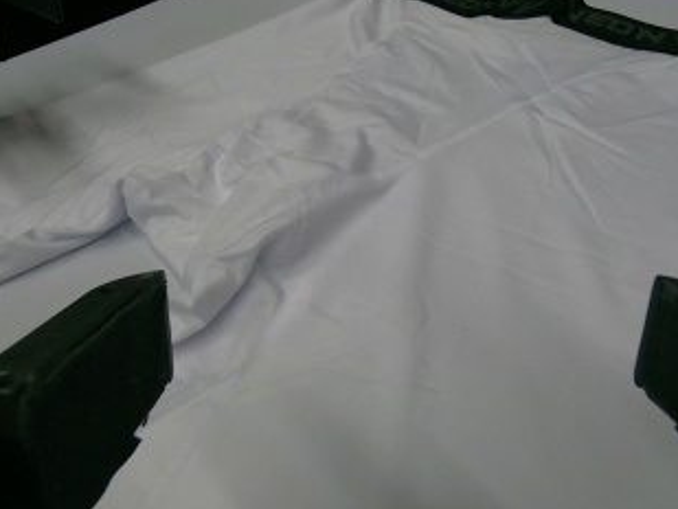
Let me check the distance from point column 439, row 295 to point column 643, row 426. I need it in centimetres. Round it. Just the number.
8
What distance separates point column 104, row 396 from the camera? I need it in centimetres. Round it. Just the number.
7
Depth of point column 643, row 426 from the viewer? I need it in centimetres. Round it. Just the number.
14
Find out if point column 635, row 338 is farther than 35 cm from the camera
True or false?
False
Farther one, point column 297, row 64 or point column 479, row 141?
point column 297, row 64
Can you tell how far point column 402, row 310 is from the camera? I need it in centimetres. Round it. Just the number.
18
What's the depth to point column 439, row 295? I need it in centimetres. Round it. Just the number.
18
Let me check the distance from point column 104, row 396 to point column 635, row 338. I need it in centimetres. Round it. Just the number.
16
